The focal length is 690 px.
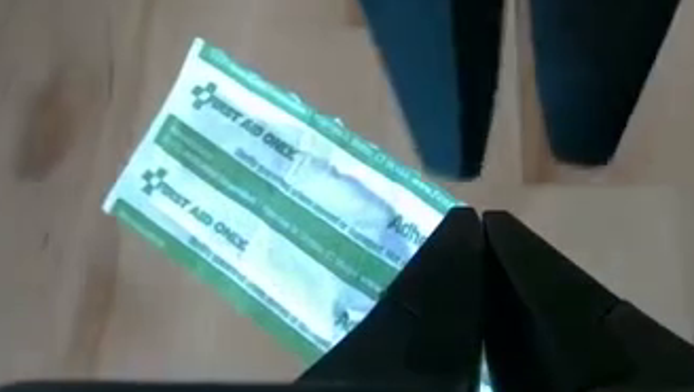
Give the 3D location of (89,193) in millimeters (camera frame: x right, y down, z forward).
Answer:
(-79, -1, 224)

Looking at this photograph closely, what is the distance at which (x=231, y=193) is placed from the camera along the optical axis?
0.215 meters

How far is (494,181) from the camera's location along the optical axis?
0.201m

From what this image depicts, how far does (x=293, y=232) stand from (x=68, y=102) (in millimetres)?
91

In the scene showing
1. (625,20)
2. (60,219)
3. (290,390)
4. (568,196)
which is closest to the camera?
(290,390)

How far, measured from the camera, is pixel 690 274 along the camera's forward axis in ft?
0.598

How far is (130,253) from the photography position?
215mm

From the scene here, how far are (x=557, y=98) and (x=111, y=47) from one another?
0.574 feet

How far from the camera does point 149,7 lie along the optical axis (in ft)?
0.798

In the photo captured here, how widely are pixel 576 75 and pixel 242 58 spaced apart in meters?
0.142

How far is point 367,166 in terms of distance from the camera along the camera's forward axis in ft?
0.687

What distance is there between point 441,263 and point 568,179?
4.91 inches

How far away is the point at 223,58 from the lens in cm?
23.1

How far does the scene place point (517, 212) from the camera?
0.197 m

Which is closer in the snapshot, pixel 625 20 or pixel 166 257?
pixel 625 20

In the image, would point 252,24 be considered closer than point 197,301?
No

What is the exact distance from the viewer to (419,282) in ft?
0.259

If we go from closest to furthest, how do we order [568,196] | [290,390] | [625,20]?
[290,390], [625,20], [568,196]

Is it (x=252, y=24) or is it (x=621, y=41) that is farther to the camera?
(x=252, y=24)

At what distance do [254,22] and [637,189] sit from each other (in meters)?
0.136

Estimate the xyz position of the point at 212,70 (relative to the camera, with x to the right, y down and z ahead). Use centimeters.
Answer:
(-4.4, -4.2, 23.0)

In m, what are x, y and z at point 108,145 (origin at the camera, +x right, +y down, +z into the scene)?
(-0.075, -0.017, 0.229)

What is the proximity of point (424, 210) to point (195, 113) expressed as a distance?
0.081 m
